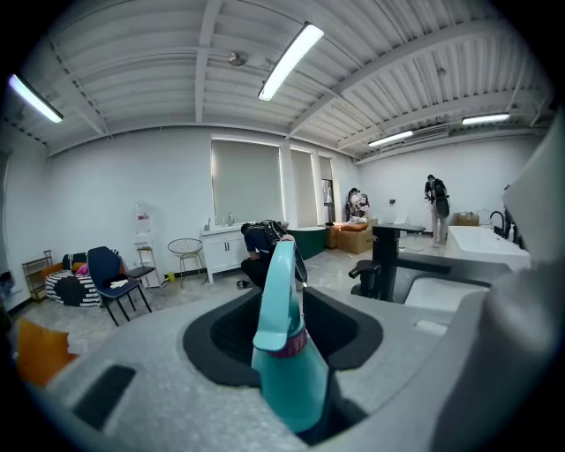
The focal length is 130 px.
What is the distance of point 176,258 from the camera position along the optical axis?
1946 mm

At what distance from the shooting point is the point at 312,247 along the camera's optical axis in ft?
9.064

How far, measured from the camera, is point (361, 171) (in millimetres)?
4554

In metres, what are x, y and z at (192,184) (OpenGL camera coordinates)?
(-1.623, 0.706, -2.097)

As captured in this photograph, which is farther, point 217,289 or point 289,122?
point 289,122

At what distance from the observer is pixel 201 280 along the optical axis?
189.6 centimetres

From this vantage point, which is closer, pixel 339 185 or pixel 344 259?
pixel 344 259

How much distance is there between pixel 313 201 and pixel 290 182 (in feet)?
3.030

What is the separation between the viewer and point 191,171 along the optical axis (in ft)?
6.760

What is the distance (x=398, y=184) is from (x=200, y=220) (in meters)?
5.611

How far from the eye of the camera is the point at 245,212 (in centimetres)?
271.3

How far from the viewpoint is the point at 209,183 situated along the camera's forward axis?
2.255m

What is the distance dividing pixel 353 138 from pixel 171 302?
5209 millimetres

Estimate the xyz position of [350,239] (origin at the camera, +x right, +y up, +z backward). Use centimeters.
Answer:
(145.2, -33.7, -265.5)

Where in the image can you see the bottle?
(296, 375)

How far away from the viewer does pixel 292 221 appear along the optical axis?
3.234 metres

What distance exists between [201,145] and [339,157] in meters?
4.054

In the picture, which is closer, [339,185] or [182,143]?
[182,143]
